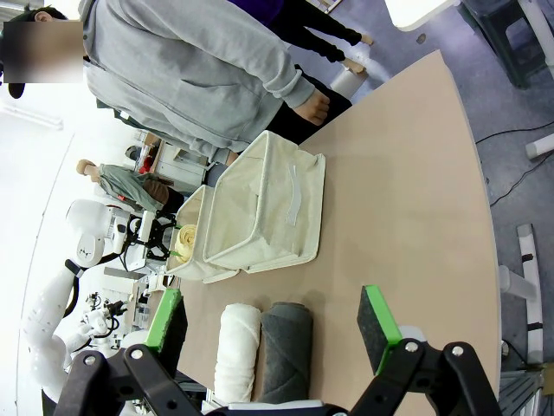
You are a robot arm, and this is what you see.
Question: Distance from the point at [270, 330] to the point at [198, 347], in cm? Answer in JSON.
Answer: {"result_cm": 55.5}

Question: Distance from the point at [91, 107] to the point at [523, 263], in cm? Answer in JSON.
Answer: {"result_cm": 647.5}

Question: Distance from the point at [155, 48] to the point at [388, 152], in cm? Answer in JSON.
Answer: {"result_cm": 49.8}

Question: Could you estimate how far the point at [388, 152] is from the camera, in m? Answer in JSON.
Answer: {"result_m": 0.469}

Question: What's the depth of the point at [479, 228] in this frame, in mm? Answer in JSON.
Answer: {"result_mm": 308}

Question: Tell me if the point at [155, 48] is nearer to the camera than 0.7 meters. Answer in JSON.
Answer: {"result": true}

